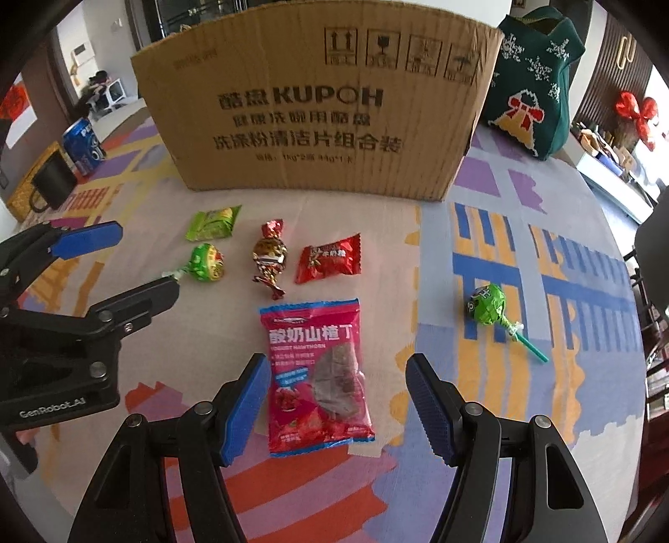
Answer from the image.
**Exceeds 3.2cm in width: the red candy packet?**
no

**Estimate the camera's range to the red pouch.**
12.3cm

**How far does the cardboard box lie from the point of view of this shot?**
12.5cm

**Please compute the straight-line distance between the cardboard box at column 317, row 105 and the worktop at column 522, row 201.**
21.4cm

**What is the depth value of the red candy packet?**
15.0cm

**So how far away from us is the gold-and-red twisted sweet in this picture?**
15.1cm

